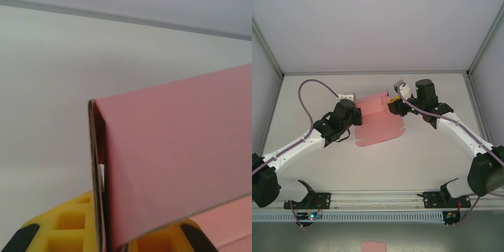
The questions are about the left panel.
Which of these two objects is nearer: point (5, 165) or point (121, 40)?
point (5, 165)

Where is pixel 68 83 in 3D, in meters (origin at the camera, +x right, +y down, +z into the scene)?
(-0.098, -0.073, 0.342)

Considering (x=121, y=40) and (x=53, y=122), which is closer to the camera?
(x=53, y=122)

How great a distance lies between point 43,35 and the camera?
37.0 cm

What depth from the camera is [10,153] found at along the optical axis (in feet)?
0.858

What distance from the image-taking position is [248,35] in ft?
2.097

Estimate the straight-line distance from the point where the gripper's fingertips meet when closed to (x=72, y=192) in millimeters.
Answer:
195

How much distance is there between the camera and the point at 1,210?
0.230 meters

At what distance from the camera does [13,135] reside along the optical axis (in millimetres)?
273

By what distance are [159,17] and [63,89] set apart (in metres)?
0.344

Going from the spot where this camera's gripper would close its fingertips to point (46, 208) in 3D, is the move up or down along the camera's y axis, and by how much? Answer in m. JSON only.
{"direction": "down", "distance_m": 0.069}

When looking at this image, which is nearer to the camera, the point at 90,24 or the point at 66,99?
the point at 66,99

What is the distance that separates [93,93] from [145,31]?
0.229 m

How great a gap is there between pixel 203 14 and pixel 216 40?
0.075m

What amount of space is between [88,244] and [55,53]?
1.196 feet

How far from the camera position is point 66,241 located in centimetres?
5.7

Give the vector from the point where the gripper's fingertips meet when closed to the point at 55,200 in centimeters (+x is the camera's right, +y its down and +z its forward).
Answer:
(-8.5, 6.1, 16.3)

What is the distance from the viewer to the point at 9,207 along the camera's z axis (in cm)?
23.5

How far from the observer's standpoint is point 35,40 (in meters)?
0.359

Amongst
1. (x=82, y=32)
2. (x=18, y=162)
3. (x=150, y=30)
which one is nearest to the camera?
(x=18, y=162)

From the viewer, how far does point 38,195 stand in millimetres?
252

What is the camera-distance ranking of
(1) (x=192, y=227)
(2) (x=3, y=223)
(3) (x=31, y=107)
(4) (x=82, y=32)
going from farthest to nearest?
1. (4) (x=82, y=32)
2. (3) (x=31, y=107)
3. (2) (x=3, y=223)
4. (1) (x=192, y=227)

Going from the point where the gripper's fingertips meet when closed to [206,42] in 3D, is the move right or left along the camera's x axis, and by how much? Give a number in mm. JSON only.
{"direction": "right", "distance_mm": 212}

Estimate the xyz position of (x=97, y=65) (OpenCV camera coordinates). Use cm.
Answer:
(-5.4, -11.2, 38.2)

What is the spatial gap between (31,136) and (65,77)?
0.392ft

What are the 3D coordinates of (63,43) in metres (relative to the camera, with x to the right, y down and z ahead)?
(-0.117, -0.156, 0.378)

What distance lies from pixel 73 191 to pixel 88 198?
8.03 inches
